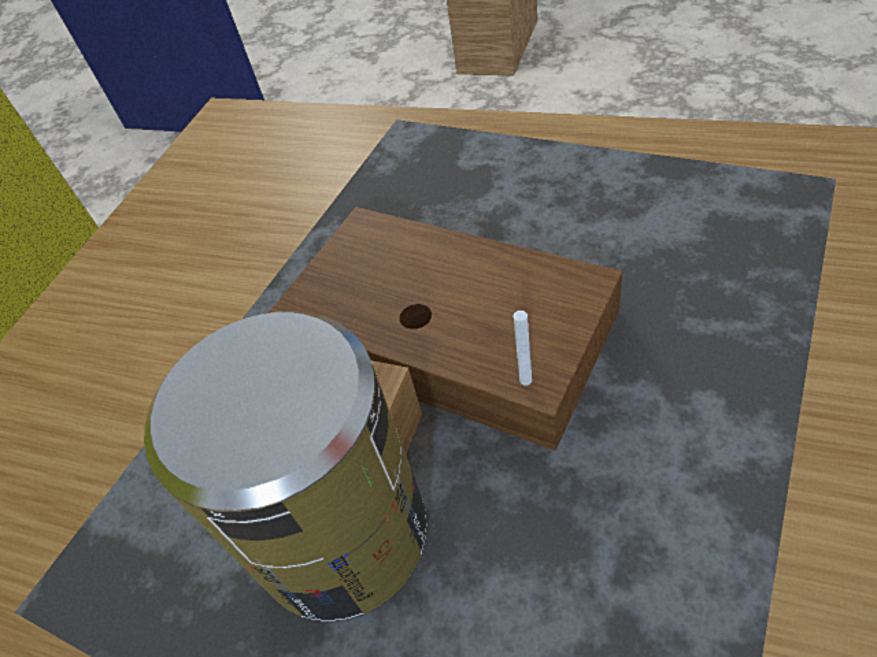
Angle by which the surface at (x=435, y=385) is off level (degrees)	90 degrees
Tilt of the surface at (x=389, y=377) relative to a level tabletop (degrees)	0 degrees
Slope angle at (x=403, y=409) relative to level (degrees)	90 degrees
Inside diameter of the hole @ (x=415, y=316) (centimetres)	1.6 cm
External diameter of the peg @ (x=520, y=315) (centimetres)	0.5 cm
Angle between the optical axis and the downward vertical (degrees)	41 degrees
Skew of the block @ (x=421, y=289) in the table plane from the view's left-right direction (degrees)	28 degrees
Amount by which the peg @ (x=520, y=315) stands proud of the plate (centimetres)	4.3 cm
